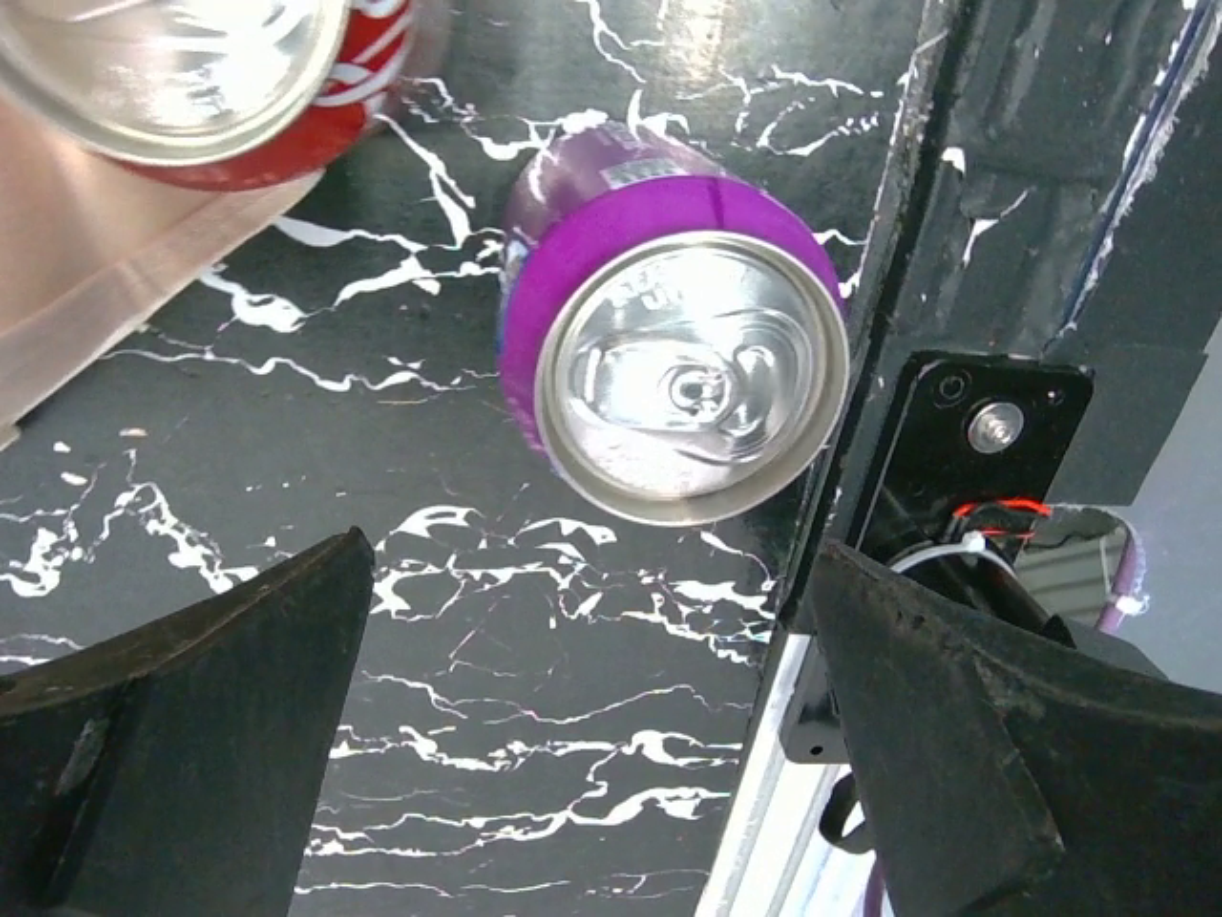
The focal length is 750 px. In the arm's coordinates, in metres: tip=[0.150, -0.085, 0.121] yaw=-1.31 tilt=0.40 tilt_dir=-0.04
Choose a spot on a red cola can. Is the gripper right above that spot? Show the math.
Red cola can: at (205, 94)
Spot straight below the gripper: (552, 365)
Gap right in the image ~ -0.052 m
Gap up in the image ~ 0.084 m
Image right, in the arm's axes = (cos(yaw), sin(yaw)) = (cos(-1.31), sin(-1.31)) = (0.258, -0.966)
Image up, in the arm's axes = (-sin(yaw), cos(yaw)) = (0.966, 0.258)
Move = gap right * image right + gap up * image up = -0.052 * (0.258, -0.966) + 0.084 * (0.966, 0.258) = (0.068, 0.072) m
Goal = tip + move = (0.150, -0.085) + (0.068, 0.072) = (0.218, -0.013) m
Length of the move = sqrt(0.068**2 + 0.072**2) = 0.099 m
Lined up (within 0.02 m)? 0.099 >= 0.02, so no
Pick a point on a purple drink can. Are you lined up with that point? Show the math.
Purple drink can: at (673, 339)
Spot straight below the gripper: (552, 365)
Gap right in the image ~ 0.013 m
Gap up in the image ~ 0.048 m
Image right, in the arm's axes = (cos(yaw), sin(yaw)) = (cos(-1.31), sin(-1.31)) = (0.258, -0.966)
Image up, in the arm's axes = (-sin(yaw), cos(yaw)) = (0.966, 0.258)
Move = gap right * image right + gap up * image up = 0.013 * (0.258, -0.966) + 0.048 * (0.966, 0.258) = (0.050, 0.000) m
Goal = tip + move = (0.150, -0.085) + (0.050, 0.000) = (0.200, -0.085) m
Length of the move = sqrt(0.050**2 + 0.000**2) = 0.050 m
Lined up (within 0.02 m)? 0.050 >= 0.02, so no
